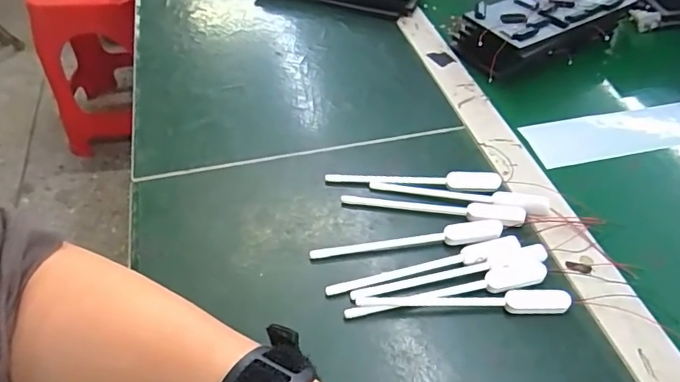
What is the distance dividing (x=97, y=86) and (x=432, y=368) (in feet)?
5.590

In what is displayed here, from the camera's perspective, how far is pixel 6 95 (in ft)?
5.698

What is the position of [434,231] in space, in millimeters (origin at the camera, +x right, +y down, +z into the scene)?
(73, 31, 380)

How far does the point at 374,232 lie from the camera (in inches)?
15.20

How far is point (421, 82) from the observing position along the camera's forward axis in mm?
536

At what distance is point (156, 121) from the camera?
48.4 cm

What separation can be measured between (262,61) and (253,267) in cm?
27.1

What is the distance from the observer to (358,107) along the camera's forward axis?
0.503m

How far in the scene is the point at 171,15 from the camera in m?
0.624

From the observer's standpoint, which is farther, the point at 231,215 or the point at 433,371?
the point at 231,215

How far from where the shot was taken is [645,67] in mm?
599

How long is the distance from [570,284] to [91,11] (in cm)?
136.6

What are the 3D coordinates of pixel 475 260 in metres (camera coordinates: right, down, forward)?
(0.098, 0.050, 0.357)

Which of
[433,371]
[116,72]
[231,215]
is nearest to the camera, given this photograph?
[433,371]

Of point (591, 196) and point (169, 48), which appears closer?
point (591, 196)

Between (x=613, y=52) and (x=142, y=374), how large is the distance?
0.622 metres

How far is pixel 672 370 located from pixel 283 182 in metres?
0.315

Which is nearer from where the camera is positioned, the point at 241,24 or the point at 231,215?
the point at 231,215

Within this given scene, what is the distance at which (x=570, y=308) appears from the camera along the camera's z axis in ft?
1.091

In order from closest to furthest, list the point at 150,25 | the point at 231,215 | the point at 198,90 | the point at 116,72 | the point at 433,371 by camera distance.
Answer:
the point at 433,371 < the point at 231,215 < the point at 198,90 < the point at 150,25 < the point at 116,72

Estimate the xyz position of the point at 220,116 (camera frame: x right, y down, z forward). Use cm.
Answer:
(-11.1, -6.9, 49.3)

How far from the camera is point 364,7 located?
0.636 m

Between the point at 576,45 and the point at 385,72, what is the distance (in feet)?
0.764
